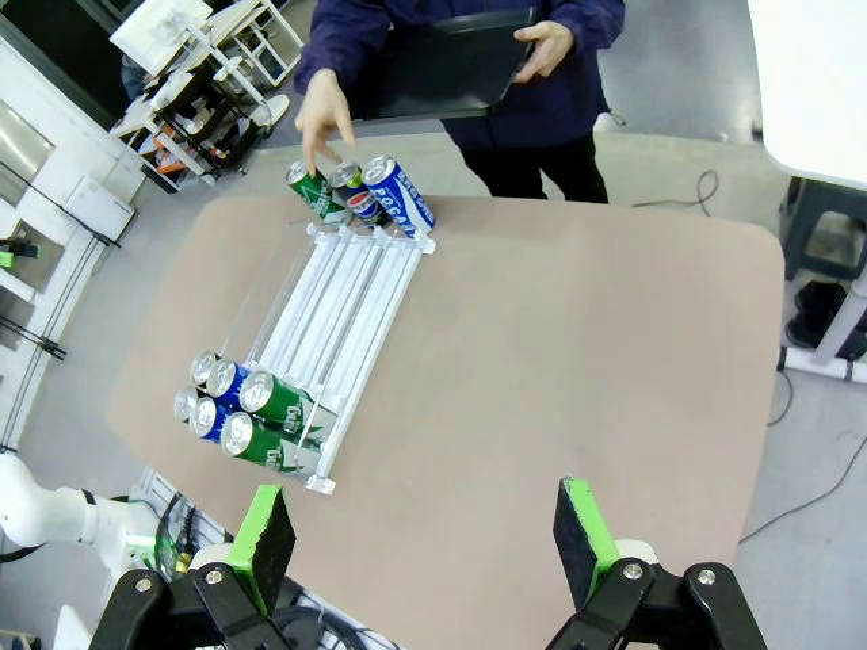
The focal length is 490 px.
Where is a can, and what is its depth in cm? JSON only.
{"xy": [396, 192], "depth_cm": 64.3}
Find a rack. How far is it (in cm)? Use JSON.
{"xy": [320, 337], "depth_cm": 71.6}
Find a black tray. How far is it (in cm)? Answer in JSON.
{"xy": [450, 68], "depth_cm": 60.5}
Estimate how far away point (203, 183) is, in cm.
314.3
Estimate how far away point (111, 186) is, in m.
3.679
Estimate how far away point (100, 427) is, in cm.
251.8
